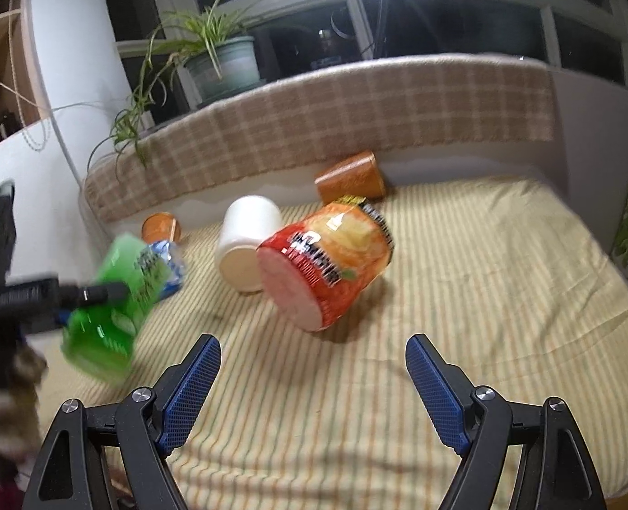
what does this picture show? a gripper is open over a striped cloth with several cups lying on it, while another gripper on the left holds a green cup.
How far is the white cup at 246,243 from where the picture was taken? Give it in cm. 25.0
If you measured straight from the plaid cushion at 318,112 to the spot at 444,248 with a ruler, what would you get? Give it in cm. 24.1
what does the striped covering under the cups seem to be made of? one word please fabric
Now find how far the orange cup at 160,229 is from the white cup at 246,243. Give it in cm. 21.4
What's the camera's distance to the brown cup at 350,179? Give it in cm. 34.6
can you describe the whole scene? several cups, including a red-orange one, a white one and a couple of brownish-orange ones, lie on a striped cloth in front of dark windows. a potted plant sits on the windowsill, which has a checkered cloth hanging over it. black gripper jaws reach in from the bottom, and another black gripper on the left holds a green cup.
